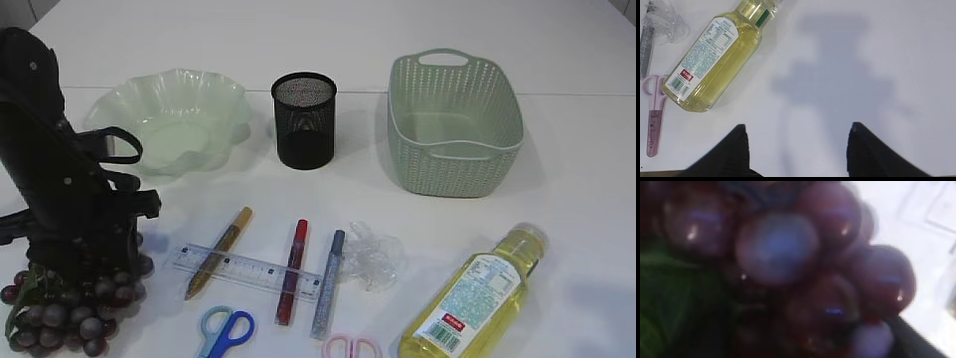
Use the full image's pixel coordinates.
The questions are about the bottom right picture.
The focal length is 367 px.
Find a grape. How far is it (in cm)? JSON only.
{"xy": [778, 245], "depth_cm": 8.2}
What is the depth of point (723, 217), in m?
0.085
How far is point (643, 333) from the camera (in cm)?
9.3
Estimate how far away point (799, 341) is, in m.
0.089
